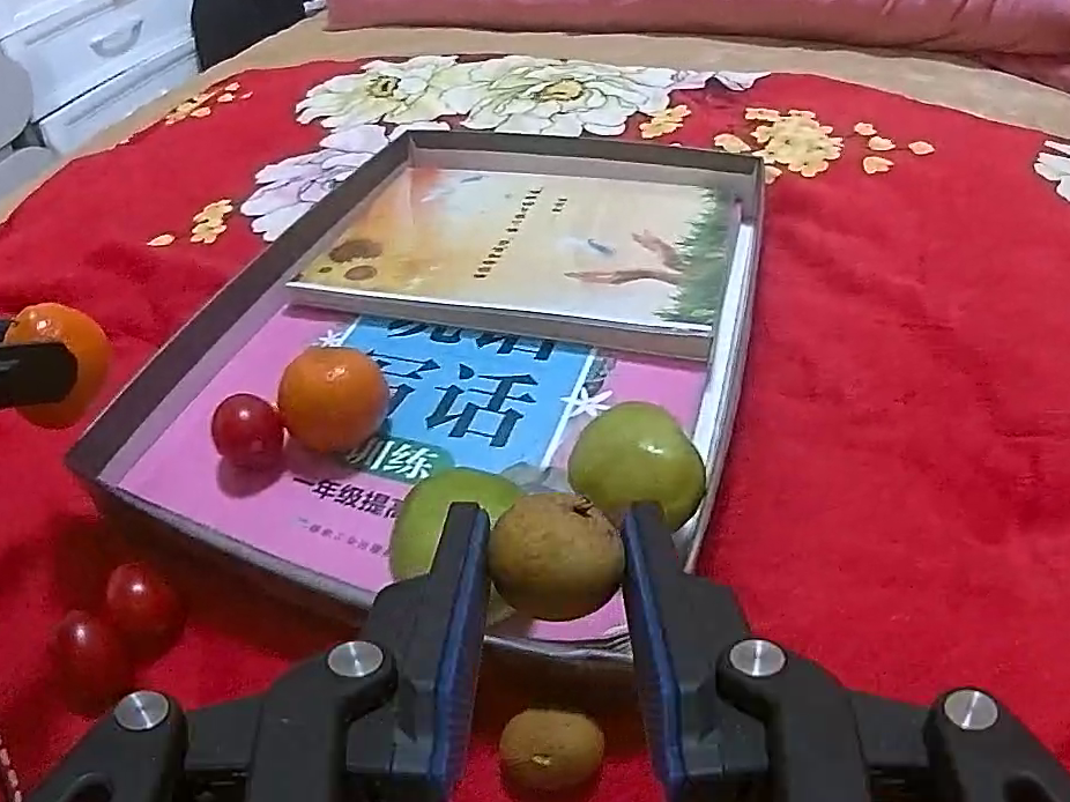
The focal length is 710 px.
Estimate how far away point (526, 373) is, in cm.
28.6
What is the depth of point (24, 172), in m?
1.033
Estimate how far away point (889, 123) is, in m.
0.430
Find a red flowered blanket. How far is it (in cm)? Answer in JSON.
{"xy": [1032, 457], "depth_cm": 22.2}
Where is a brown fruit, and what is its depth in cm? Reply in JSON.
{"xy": [557, 555], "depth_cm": 10.4}
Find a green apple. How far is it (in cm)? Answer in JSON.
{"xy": [634, 451], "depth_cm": 20.2}
